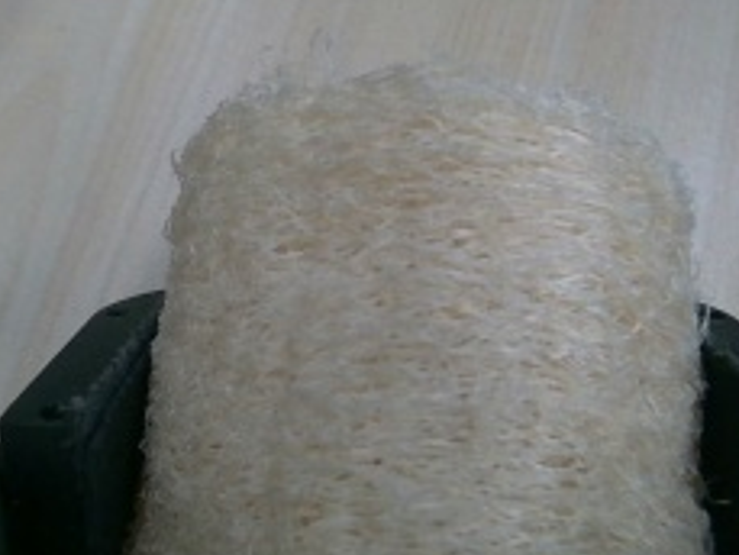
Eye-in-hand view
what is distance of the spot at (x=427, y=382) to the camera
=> 6.3 centimeters
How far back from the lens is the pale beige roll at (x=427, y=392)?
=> 6.3 centimeters
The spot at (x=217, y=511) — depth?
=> 6.4 centimeters
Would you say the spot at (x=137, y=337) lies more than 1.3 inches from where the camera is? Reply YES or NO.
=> YES
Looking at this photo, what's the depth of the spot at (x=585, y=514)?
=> 6.2 centimeters
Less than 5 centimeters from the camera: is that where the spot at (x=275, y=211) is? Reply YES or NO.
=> NO
